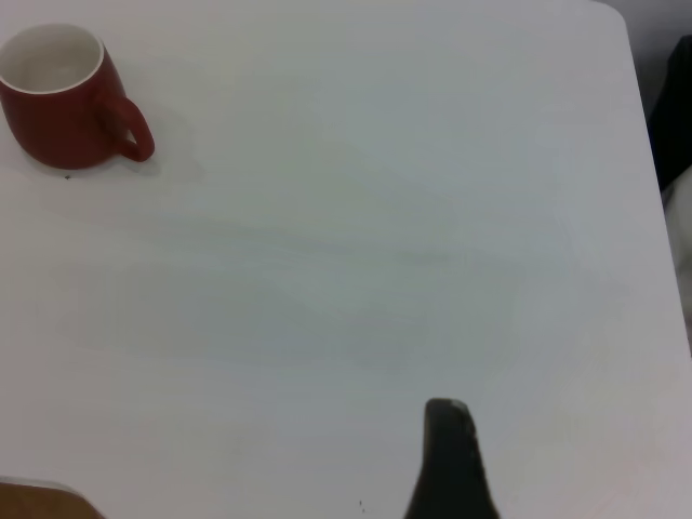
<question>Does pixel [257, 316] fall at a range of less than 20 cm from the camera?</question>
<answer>Nope.</answer>
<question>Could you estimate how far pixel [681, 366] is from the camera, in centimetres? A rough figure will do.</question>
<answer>Roughly 50 cm.</answer>
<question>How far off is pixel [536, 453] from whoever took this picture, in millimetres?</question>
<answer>Roughly 463 mm.</answer>
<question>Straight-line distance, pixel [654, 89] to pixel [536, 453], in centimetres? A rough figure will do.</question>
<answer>Roughly 55 cm.</answer>
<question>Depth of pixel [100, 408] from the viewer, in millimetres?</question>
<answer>Roughly 459 mm.</answer>
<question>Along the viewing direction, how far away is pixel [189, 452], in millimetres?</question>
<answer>Roughly 448 mm.</answer>
